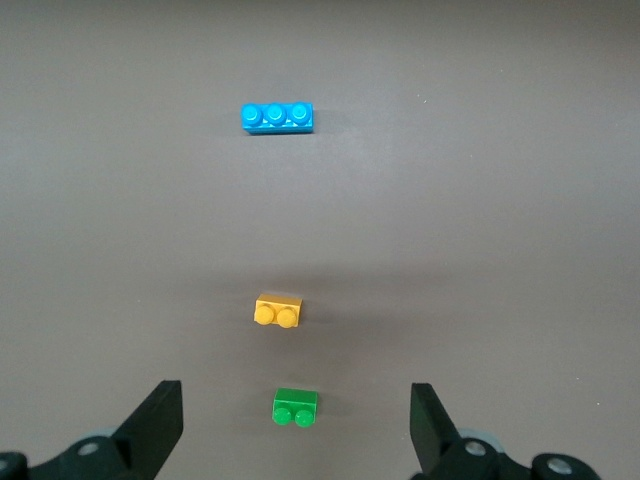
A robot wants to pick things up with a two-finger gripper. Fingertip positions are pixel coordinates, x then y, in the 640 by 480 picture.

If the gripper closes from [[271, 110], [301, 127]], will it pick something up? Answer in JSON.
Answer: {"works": false, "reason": "too_narrow"}

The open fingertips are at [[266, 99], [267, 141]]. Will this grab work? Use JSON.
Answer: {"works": true}

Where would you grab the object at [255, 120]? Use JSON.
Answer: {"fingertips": [[277, 100], [280, 139]]}

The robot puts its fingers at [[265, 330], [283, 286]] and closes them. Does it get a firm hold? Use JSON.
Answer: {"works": true}

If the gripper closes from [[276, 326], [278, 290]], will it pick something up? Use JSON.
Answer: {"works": true}

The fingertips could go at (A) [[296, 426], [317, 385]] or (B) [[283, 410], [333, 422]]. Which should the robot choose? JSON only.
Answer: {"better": "A", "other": "finger_hits_object"}

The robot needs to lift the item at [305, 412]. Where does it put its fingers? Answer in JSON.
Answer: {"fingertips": [[291, 427], [297, 382]]}

